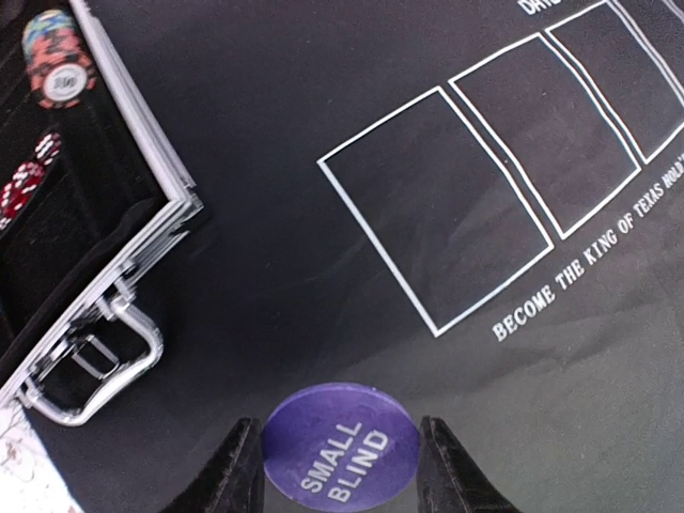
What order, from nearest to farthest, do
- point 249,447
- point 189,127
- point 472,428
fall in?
point 249,447 → point 472,428 → point 189,127

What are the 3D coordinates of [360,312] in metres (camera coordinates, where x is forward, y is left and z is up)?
(0.157, -0.009, -0.026)

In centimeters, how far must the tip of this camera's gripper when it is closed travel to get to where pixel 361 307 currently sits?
7.0

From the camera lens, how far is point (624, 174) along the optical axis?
14.9cm

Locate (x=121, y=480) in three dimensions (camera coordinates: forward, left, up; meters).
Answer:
(0.161, 0.131, -0.137)

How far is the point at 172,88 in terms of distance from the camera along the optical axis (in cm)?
17.5

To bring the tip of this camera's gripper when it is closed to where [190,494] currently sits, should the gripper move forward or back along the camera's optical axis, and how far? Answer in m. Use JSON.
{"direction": "back", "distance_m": 0.038}

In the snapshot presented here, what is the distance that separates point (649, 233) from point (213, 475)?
0.216 meters

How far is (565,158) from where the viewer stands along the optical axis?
0.503 feet

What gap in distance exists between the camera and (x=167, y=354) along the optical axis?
0.163 metres

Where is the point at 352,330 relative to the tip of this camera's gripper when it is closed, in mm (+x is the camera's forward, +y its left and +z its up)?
(63, -5, 17)

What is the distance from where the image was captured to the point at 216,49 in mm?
174

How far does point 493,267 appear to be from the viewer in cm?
15.3

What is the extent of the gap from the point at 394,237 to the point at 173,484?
177 mm

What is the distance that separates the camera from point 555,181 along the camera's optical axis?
0.502 feet

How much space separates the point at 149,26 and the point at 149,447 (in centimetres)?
25.3

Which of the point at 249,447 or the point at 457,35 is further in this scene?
the point at 457,35

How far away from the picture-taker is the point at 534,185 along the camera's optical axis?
0.154 metres

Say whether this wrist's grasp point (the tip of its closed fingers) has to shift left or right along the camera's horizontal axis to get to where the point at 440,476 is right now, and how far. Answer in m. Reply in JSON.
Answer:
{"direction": "right", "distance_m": 0.022}

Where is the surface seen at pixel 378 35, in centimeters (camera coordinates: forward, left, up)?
(16.6, -2.1, 11.3)

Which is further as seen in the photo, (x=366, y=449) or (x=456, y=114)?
(x=456, y=114)

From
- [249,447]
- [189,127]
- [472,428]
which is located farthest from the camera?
[189,127]

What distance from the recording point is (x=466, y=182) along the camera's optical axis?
15.7cm

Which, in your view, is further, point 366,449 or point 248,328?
point 248,328

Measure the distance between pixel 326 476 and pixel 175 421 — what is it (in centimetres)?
10.8

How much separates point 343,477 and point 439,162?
133mm

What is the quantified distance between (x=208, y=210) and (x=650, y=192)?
23.4cm
